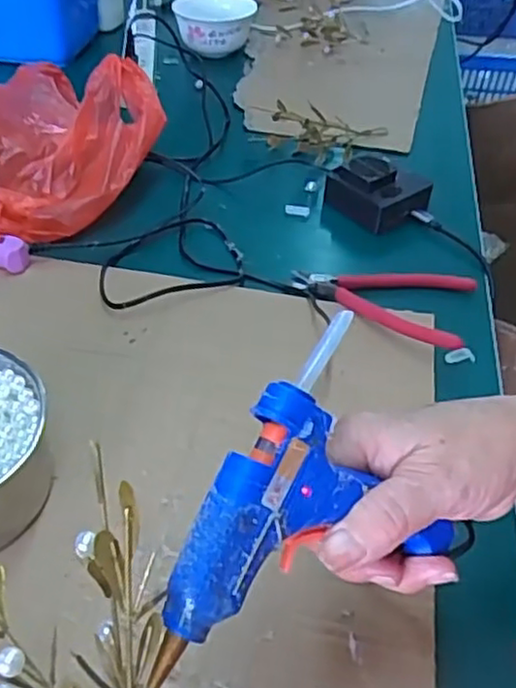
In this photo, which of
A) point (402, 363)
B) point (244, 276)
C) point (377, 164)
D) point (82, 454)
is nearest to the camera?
point (82, 454)

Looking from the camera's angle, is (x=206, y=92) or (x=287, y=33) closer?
(x=206, y=92)

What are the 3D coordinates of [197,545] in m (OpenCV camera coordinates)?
(-0.023, 0.075, 0.257)

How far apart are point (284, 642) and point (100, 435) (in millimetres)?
174

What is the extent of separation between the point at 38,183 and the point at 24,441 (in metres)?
0.321

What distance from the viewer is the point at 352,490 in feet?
0.923

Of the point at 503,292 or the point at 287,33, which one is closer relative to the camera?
the point at 287,33

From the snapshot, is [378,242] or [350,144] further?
[350,144]

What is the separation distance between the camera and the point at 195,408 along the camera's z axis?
1.544 feet

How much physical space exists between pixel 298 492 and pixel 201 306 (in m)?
0.294

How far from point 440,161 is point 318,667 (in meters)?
0.825

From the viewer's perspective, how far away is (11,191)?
0.598 meters

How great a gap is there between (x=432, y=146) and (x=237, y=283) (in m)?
0.568

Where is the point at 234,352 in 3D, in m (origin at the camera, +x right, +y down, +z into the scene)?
(-0.018, 0.006, 0.515)

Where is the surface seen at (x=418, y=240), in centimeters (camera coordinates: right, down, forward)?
(14.8, -9.6, 63.2)

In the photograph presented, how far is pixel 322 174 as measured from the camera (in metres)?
0.684

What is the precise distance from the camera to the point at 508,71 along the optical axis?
1819 mm

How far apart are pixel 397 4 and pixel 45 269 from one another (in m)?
0.812

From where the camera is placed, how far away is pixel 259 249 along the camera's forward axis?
0.615m

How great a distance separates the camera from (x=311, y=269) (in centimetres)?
59.1

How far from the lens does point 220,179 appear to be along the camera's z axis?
697mm

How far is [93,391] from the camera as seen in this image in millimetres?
477

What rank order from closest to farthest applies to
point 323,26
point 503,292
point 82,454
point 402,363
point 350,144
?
1. point 82,454
2. point 402,363
3. point 350,144
4. point 323,26
5. point 503,292
